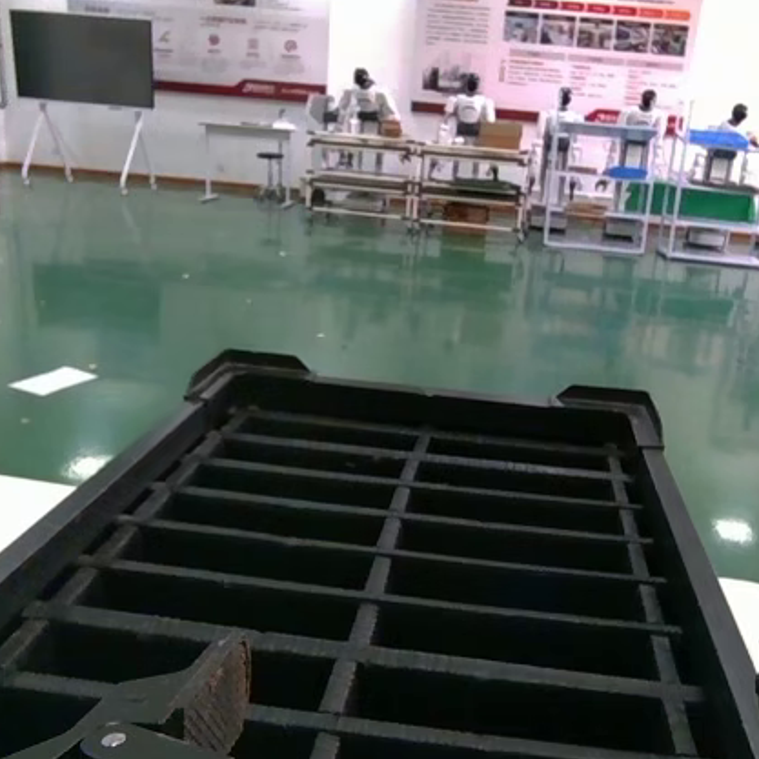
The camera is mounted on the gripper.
**Does the dark display screen located at (x=84, y=57) have a width larger than 0.4 m?**
yes

**Estimate the actual length of the dark display screen located at (x=84, y=57). (Unit: metres)**
1.37 m

